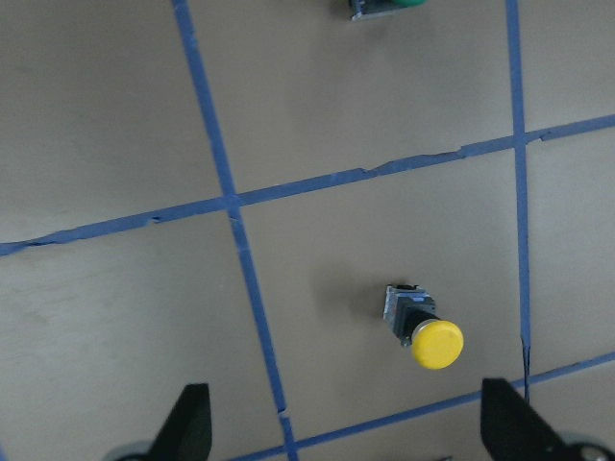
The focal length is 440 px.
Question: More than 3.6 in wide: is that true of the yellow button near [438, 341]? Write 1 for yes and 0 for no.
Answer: 0

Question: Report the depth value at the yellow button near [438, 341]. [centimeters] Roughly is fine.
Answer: 32

